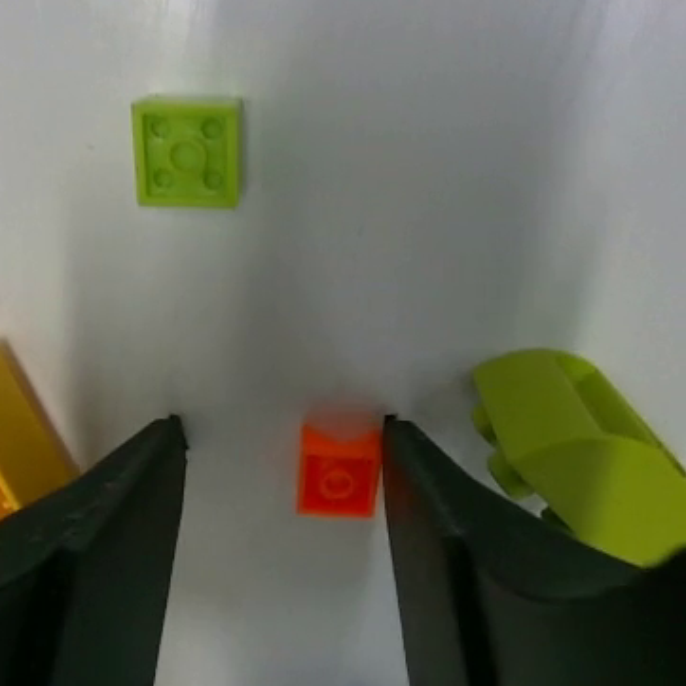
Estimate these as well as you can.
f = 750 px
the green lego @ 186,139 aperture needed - 1.6 cm.
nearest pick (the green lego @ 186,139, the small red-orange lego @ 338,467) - The green lego.
